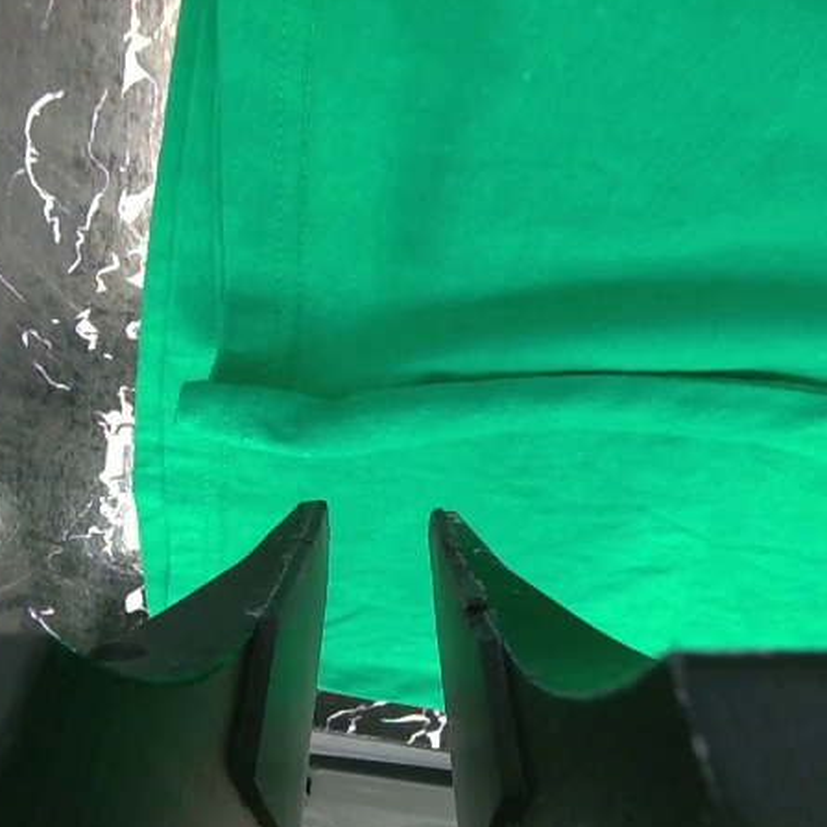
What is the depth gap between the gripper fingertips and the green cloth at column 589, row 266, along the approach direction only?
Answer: 2.9 in
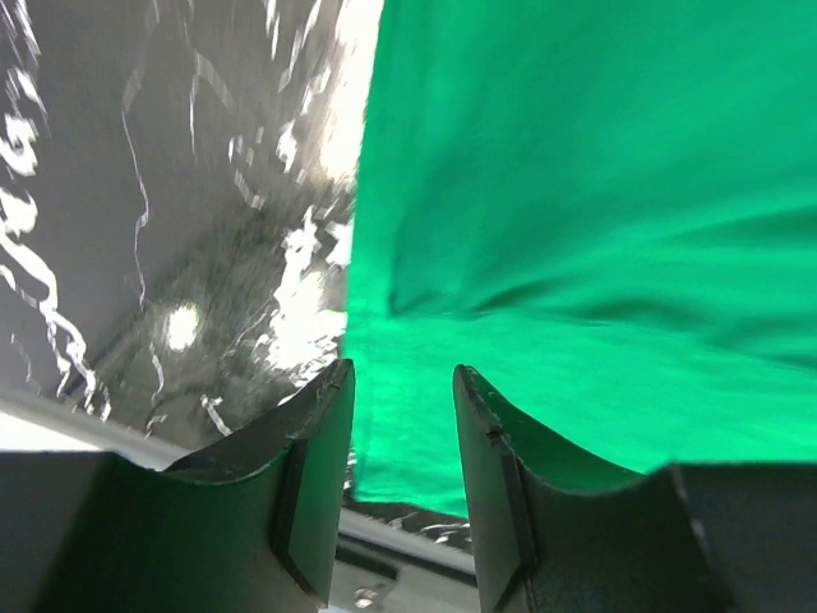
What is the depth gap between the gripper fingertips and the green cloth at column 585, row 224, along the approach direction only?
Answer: 1.3 in
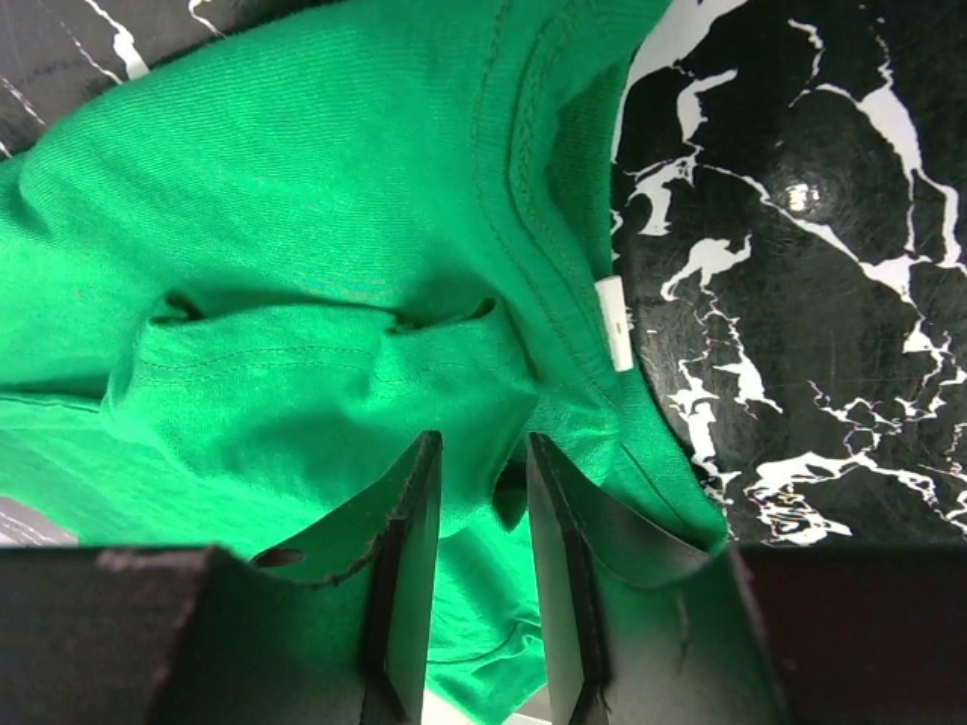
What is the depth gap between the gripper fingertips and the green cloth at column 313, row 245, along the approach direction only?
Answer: 1.5 in
